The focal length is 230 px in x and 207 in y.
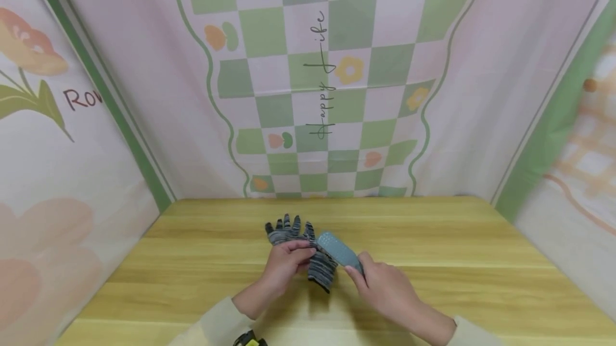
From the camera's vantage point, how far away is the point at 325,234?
0.44 m

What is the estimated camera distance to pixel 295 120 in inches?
22.54

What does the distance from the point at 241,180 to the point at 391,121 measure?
468 mm

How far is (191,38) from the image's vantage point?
0.46 metres

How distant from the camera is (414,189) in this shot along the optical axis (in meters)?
0.72

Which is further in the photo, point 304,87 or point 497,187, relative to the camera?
point 497,187

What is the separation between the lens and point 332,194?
2.483ft

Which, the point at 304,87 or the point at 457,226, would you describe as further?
the point at 457,226

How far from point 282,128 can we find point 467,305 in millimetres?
567

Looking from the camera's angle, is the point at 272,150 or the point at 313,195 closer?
the point at 272,150

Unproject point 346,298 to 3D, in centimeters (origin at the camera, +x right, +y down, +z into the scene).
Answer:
(10.1, 28.4, 46.8)

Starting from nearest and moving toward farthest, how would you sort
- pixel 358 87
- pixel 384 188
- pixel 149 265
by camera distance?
pixel 358 87, pixel 149 265, pixel 384 188

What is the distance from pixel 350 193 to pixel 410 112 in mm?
318

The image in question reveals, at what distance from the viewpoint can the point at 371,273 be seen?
367mm

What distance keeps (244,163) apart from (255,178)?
0.229 feet

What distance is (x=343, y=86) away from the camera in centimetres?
50.7

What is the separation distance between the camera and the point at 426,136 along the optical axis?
61.2 cm

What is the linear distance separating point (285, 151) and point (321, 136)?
0.11 meters

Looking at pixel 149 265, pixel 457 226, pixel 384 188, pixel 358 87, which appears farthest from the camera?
pixel 384 188

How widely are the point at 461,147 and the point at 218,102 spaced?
0.63m

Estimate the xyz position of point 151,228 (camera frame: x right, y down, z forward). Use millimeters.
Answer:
(-426, 182, 674)

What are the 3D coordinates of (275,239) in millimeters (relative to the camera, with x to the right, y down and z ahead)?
(-55, 192, 596)

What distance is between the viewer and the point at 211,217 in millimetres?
701
